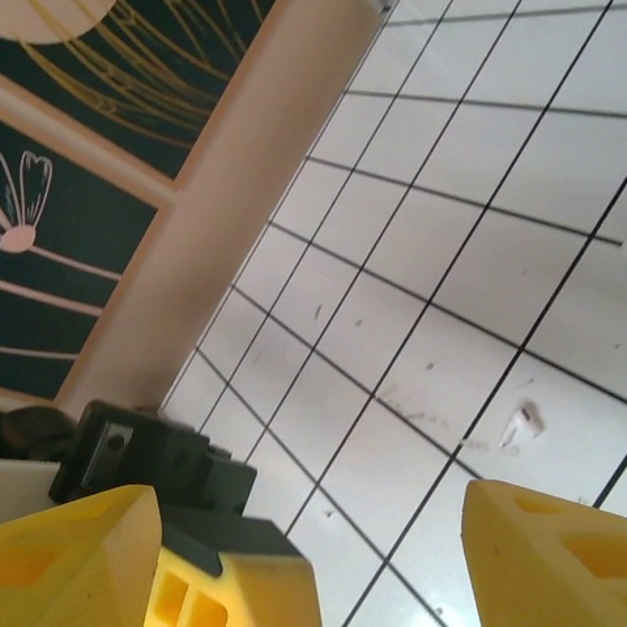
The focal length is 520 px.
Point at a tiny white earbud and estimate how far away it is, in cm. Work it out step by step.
Pixel: (520, 421)
Edge pixels: (501, 447), (538, 410)
Apparent size = √((538 - 501)² + (447 - 410)²) = 52 px
Physical size ≈ 3.8 cm
Distance from the camera = focal length × physical size / apparent size = 520 × 3.8 / 52 = 38.0 cm
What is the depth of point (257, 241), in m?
0.706
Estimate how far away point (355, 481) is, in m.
0.461
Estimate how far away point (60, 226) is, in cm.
64.2
